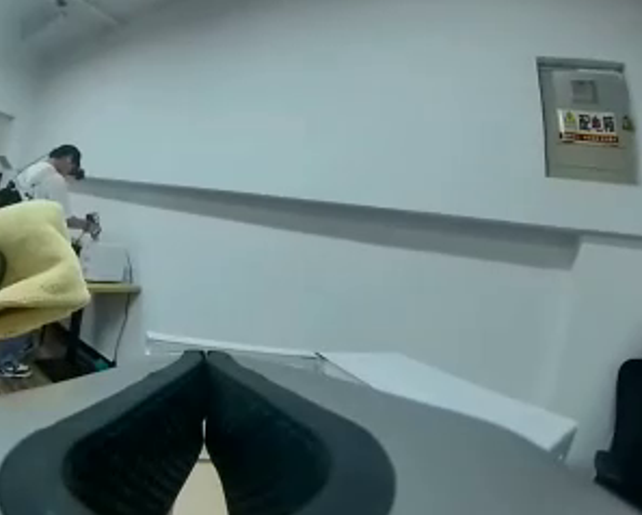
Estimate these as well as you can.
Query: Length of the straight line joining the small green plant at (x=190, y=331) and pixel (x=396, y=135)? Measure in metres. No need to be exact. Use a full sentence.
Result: I'd need a view that shows the small green plant, and this one doesn't.
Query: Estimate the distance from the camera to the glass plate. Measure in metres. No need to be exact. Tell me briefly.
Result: This photo doesn't show any glass plate.
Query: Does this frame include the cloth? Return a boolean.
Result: True
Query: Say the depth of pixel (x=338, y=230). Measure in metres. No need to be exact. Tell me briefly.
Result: It's roughly 1.7 metres from the lens.
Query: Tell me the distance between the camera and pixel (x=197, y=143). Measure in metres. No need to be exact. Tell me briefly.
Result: It's about 1.8 metres away.
